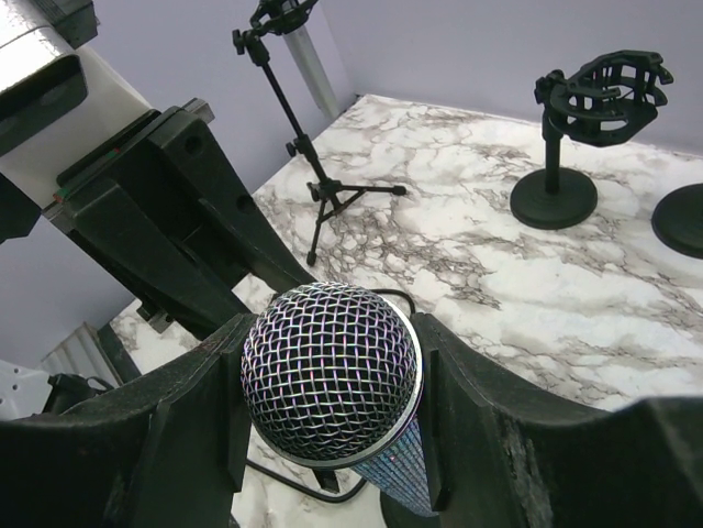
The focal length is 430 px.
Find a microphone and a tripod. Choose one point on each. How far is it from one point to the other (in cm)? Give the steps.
Microphone: at (333, 356), depth ≈ 10.2 cm
Tripod: at (287, 19), depth ≈ 53.8 cm
Gap across the image ≈ 34.1 cm
Depth gap = 53.8 − 10.2 = 43.6 cm
Straight-line distance = √(gap across the image² + depth gap²) = √(34.1² + 43.6²) = 55.4 cm
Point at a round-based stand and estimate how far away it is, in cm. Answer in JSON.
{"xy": [677, 219], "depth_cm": 49.8}
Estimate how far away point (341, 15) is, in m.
0.856
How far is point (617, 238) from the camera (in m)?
0.525
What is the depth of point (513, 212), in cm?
60.1
